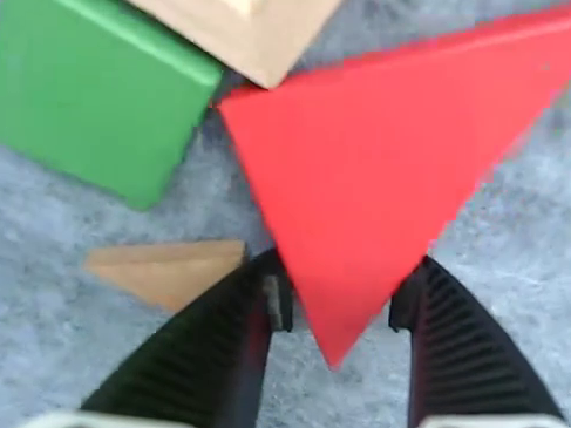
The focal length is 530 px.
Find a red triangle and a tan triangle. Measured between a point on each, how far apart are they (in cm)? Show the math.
Red triangle: pixel (365, 153), depth ~ 9.7 cm
Tan triangle: pixel (164, 274), depth ~ 12.0 cm
Difference in the image plane ~ 5.2 cm
Depth difference = 12.0 - 9.7 = 2.3 cm
Total distance = sqrt(difference in the image plane**2 + depth difference**2) = sqrt(5.2**2 + 2.3**2) = 5.7 cm
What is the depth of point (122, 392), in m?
0.078
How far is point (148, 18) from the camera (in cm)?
9.2
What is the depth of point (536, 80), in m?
0.087
